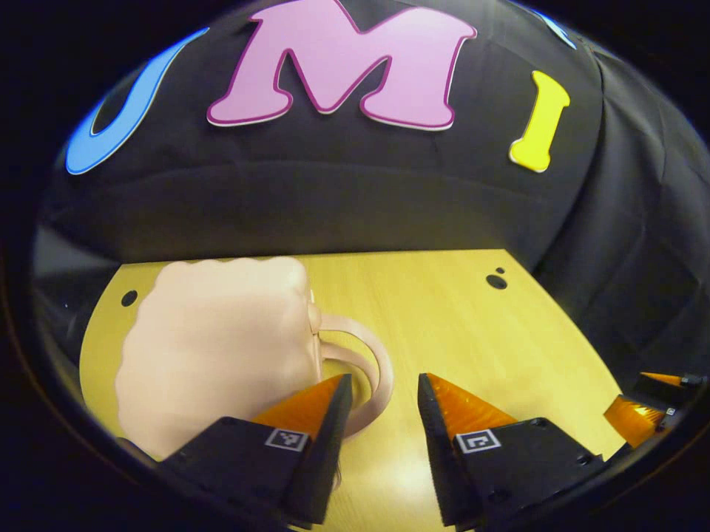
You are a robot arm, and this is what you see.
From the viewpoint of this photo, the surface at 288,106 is 238 mm away.
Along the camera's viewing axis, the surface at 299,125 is 265 mm out.
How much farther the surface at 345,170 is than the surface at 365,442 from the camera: 137 mm.
